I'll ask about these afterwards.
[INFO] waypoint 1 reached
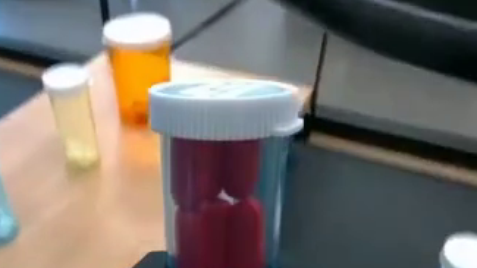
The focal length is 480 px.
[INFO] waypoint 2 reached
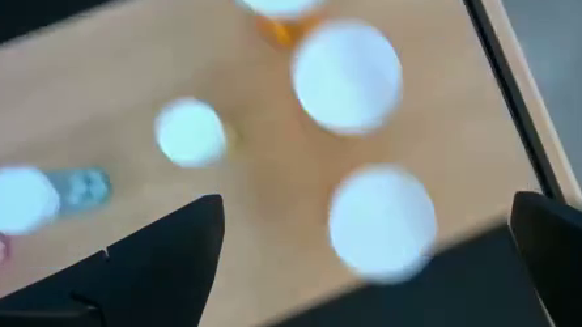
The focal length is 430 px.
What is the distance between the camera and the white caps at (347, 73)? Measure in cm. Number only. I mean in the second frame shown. 17.7
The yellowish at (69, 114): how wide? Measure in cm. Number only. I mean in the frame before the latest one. 2.4
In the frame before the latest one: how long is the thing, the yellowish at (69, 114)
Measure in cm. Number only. 6.7
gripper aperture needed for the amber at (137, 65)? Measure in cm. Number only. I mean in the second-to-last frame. 4.1
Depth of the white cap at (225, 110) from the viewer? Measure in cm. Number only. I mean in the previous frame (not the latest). 7.7
